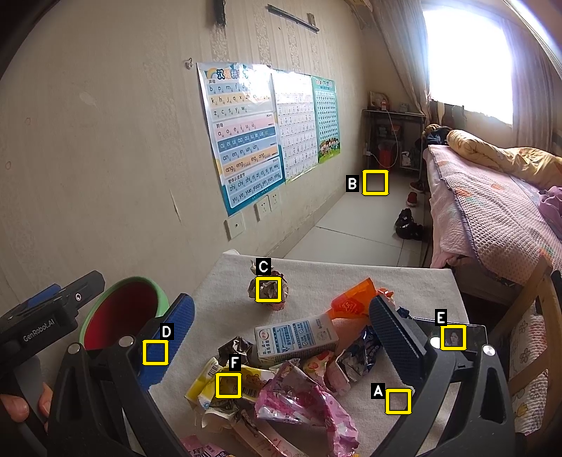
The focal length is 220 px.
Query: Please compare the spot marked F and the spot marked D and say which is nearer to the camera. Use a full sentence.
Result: From the camera's viewpoint, the closer of the spot marked F and the spot marked D is the spot marked D.
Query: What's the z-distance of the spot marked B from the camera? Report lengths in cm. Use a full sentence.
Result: The estimated depth of the spot marked B from the camera is 201.0 cm.
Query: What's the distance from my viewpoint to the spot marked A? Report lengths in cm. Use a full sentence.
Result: Looking through the camera, the spot marked A is about 19.3 cm away.
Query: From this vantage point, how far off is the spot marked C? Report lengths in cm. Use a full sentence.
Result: The distance between the lens and the spot marked C is 33.6 cm.
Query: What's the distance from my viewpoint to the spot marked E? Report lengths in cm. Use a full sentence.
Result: The camera is separated from the spot marked E by 23.7 cm.
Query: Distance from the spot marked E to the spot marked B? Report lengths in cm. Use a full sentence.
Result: The Euclidean distance from the spot marked B to the spot marked E measures 202.8 cm.
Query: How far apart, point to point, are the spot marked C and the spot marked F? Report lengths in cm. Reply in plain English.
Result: Straight-line distance, the spot marked C to the spot marked F: 16.4 cm.
